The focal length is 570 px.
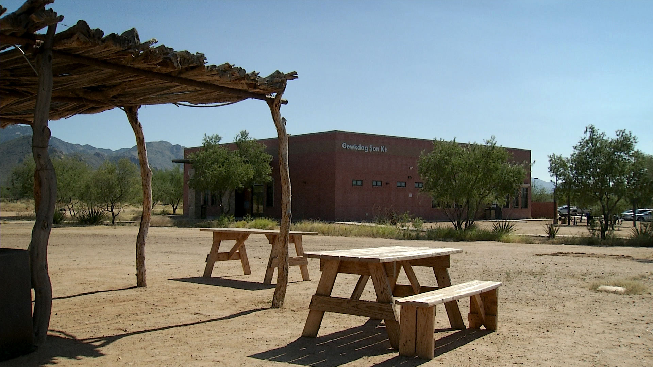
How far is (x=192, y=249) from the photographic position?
16.3 metres

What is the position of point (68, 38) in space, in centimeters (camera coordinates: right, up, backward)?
(-239, 135, -534)

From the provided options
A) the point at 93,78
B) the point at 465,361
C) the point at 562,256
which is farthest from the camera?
the point at 562,256

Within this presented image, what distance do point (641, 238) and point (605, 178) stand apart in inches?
157

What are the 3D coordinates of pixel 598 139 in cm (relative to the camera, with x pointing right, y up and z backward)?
(1193, 195, -2525)

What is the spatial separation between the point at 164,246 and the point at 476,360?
44.1 ft

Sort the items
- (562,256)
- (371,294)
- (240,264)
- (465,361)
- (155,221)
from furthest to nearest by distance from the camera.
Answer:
(155,221) > (562,256) > (240,264) > (371,294) > (465,361)

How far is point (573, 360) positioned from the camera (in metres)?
5.41

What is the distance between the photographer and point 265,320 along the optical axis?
22.9 feet

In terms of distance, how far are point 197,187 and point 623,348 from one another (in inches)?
1316

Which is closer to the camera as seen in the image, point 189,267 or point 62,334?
point 62,334

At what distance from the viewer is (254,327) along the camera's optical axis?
662cm

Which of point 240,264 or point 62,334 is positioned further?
point 240,264

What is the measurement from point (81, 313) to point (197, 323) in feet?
5.19

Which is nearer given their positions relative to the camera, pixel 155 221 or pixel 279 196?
pixel 155 221

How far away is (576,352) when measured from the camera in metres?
5.68

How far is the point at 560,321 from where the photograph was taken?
709 centimetres

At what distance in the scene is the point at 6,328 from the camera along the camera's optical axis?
16.2 ft

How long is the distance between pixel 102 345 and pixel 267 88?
12.4ft

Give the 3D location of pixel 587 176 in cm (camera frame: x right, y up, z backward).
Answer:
(1156, 32, -2548)

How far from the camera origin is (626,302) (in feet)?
27.5

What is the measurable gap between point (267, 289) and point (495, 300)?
13.0ft

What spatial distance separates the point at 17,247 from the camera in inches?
627
